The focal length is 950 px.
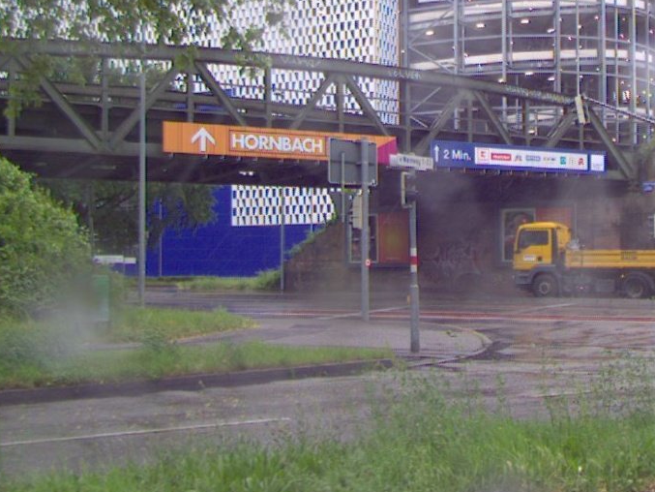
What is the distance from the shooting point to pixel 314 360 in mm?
13823

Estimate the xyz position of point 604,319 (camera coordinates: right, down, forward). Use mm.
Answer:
(6915, 1740, 23146)

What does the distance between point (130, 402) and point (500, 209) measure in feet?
112

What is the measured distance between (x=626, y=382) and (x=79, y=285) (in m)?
14.2

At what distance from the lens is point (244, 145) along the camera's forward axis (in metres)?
34.5

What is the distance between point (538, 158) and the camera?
39.7 meters

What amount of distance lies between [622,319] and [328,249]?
28.3 m

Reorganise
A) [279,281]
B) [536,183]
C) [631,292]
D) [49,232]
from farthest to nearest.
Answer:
[279,281] > [536,183] > [631,292] > [49,232]

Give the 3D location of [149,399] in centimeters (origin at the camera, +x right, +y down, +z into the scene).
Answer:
(-224, 190, 1258)

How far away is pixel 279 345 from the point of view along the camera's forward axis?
1386 cm

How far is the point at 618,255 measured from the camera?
35.6 metres

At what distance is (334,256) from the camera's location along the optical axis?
4960cm

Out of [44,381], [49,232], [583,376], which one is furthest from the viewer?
[49,232]

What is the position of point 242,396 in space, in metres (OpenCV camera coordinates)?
(-1.13, 1.99, 13.32)

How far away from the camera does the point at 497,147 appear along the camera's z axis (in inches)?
1532

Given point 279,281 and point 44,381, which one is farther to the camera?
point 279,281

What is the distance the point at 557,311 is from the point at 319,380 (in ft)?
81.2

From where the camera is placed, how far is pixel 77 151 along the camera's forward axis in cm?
3656

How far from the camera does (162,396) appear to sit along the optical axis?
12.6m

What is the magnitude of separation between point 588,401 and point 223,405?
23.6 feet

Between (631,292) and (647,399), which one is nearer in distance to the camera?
(647,399)

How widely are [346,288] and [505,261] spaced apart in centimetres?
928

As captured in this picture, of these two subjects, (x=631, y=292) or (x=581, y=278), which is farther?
(x=581, y=278)
